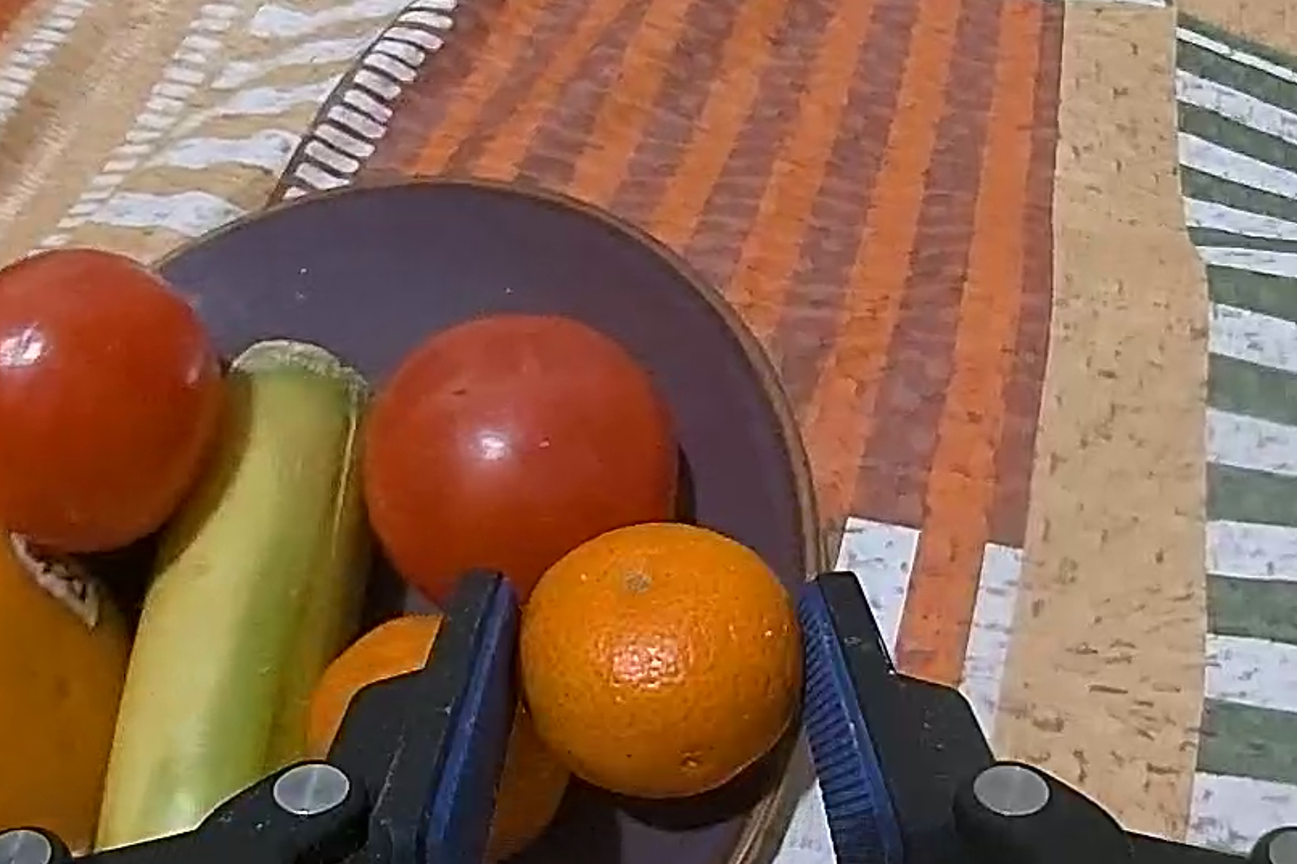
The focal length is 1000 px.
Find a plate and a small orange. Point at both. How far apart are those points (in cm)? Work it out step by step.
Plate: pixel (520, 266), depth ≈ 19.8 cm
Small orange: pixel (660, 652), depth ≈ 11.3 cm
Offset across the image ≈ 6.0 cm
Depth offset = 19.8 - 11.3 = 8.5 cm
Distance = √(offset across the image² + depth offset²) = √(6.0² + 8.5²) = 10.4 cm
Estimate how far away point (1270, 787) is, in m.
0.125
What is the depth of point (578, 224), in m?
0.198
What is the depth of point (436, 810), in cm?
7.8
